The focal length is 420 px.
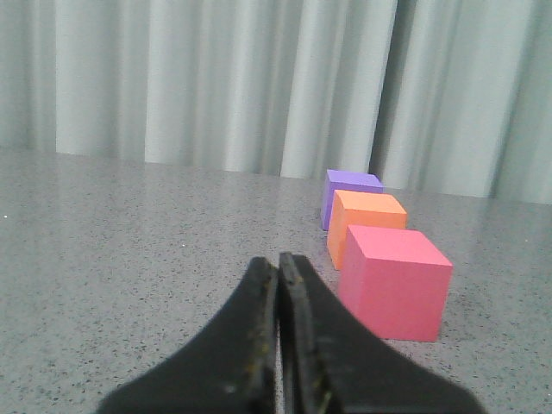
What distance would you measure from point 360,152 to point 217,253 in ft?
1.279

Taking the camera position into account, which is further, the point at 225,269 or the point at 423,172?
the point at 423,172

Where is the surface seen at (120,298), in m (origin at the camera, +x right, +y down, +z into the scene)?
(-0.115, 0.082, 0.313)

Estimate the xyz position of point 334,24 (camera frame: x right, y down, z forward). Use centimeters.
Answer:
(9.1, -25.8, 67.2)

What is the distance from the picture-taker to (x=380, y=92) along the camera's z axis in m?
0.691

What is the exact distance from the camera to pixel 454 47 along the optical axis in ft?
2.289

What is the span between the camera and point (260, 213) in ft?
1.726

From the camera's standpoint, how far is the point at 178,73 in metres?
0.685

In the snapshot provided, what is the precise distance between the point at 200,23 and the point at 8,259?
1.545 ft

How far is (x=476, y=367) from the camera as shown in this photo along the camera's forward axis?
280 millimetres

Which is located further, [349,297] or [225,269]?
[225,269]

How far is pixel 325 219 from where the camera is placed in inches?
19.37

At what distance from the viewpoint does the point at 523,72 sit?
691mm

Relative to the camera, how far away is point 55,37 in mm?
650

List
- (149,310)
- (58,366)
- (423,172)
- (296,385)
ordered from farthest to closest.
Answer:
(423,172) → (149,310) → (58,366) → (296,385)

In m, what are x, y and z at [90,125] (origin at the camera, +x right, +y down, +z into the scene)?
(-0.308, -0.103, 0.707)

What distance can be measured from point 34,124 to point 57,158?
0.096 meters

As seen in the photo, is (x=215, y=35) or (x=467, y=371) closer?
(x=467, y=371)

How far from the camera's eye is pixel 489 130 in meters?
0.703

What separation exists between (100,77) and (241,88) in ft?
0.761

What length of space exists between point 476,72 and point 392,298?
1.764ft

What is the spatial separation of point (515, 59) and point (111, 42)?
0.639 metres

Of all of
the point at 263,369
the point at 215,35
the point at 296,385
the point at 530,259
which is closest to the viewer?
the point at 263,369
